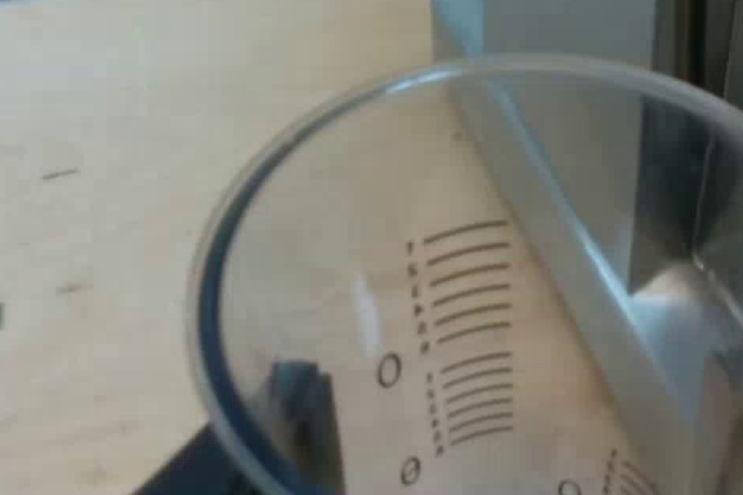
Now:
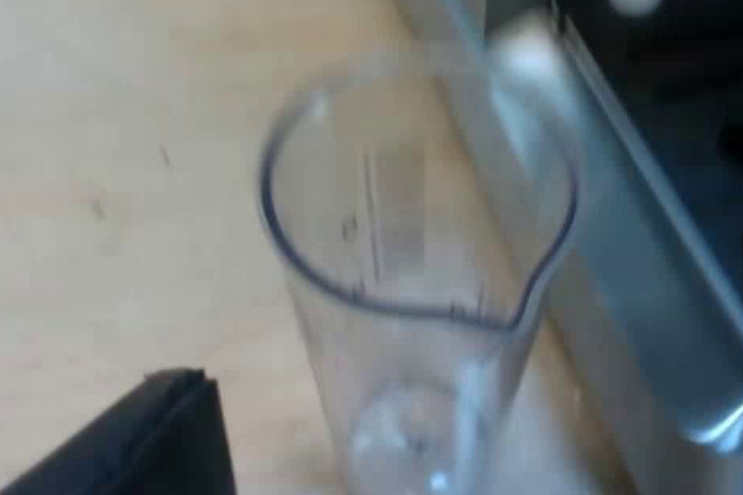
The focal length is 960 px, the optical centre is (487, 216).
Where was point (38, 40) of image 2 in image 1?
[164, 288]
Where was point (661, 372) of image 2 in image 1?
out of view
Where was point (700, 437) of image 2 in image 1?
out of view
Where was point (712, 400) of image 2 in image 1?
out of view
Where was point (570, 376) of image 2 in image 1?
out of view
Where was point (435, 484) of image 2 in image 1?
out of view
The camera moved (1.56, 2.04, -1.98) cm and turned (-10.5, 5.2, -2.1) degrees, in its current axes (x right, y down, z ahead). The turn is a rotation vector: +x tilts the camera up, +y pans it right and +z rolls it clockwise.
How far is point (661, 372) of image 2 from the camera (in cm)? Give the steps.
In image 1: out of view, so can't triangulate
Depth by eye ≈ 21.0 cm
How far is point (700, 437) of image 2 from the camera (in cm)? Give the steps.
In image 1: out of view, so can't triangulate
Depth by eye ≈ 20.3 cm
